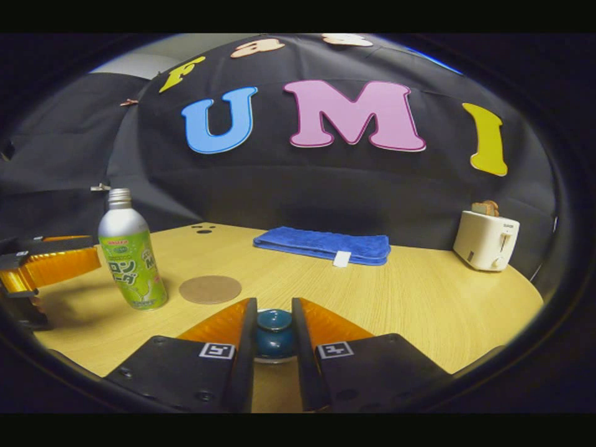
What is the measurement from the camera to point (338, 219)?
629mm

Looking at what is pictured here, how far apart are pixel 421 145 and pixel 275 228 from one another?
570 mm

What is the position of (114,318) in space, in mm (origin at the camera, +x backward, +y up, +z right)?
(-160, -141, -246)

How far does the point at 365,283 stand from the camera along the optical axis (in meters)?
0.348

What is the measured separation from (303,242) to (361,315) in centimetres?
32.2

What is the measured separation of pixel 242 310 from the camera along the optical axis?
119 millimetres

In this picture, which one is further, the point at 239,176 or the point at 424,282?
the point at 239,176

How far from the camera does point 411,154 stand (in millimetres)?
450

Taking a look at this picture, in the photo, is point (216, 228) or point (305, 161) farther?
point (216, 228)

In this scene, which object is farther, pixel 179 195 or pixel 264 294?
pixel 179 195

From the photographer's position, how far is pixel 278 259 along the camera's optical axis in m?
0.459

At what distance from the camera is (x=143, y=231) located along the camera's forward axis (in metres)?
0.189

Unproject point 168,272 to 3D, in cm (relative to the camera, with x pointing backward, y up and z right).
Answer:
(-34.0, -10.7, -25.9)

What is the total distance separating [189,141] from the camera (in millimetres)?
705

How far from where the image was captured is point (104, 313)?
0.160 meters

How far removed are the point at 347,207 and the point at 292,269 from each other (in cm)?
29.5

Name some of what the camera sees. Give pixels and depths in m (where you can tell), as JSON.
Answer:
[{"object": "wooden table", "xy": [421, 298], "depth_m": 0.277}, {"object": "dark blue teacup lid", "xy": [274, 332], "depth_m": 0.109}, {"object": "white toaster", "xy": [485, 239]}, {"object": "round brown coaster", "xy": [210, 288], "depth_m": 0.296}, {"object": "bottle", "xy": [130, 261], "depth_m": 0.173}, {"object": "folded blue towel", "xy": [325, 244], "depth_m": 0.532}]

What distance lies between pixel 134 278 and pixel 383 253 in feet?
1.627
